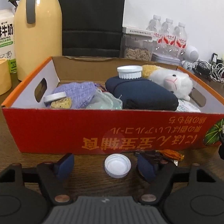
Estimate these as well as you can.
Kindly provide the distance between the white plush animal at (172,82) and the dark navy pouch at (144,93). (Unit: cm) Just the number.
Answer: 7.4
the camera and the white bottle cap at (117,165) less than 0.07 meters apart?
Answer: No
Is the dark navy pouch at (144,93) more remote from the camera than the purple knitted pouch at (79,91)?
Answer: No
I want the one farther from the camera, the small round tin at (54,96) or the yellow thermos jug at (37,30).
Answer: yellow thermos jug
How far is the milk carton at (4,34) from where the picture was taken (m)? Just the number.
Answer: 0.324
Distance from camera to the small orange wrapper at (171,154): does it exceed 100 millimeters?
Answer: Yes
